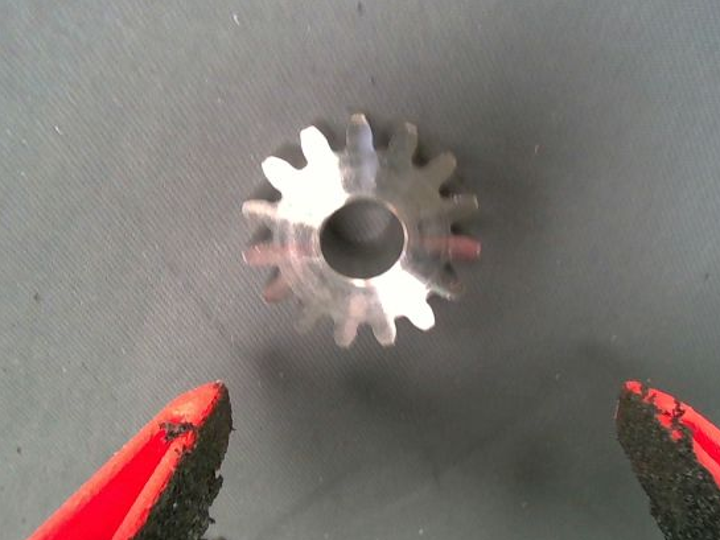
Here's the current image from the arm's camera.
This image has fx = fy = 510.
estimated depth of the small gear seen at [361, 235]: 11 cm
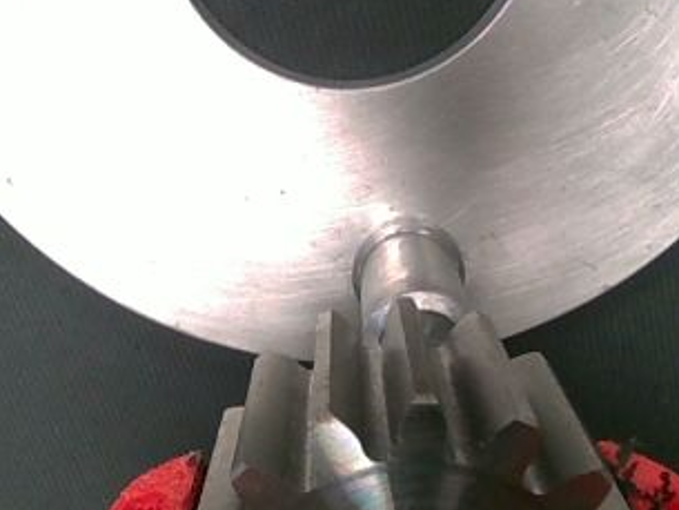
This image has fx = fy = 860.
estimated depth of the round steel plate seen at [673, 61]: 12 cm
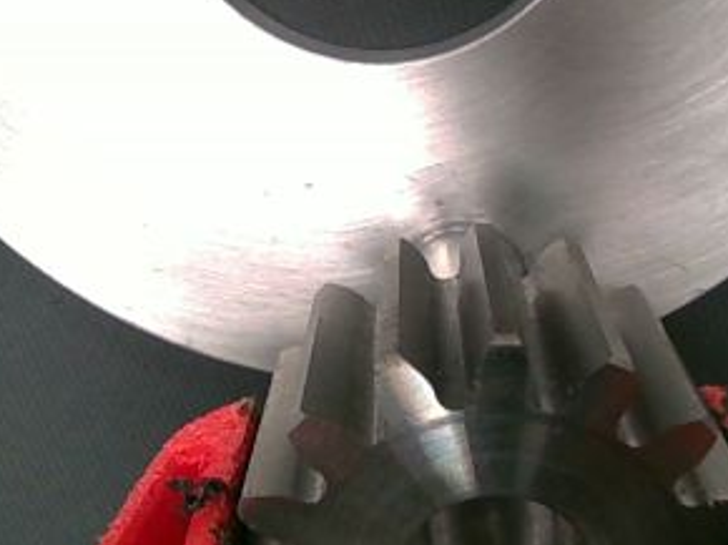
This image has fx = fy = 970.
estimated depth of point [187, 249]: 12 cm
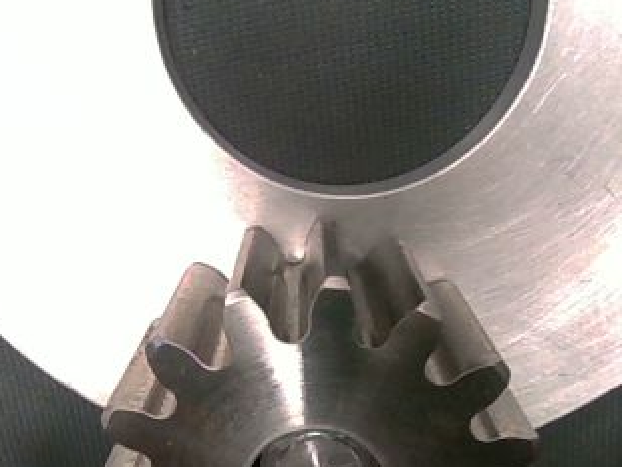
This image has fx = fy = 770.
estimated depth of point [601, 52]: 10 cm
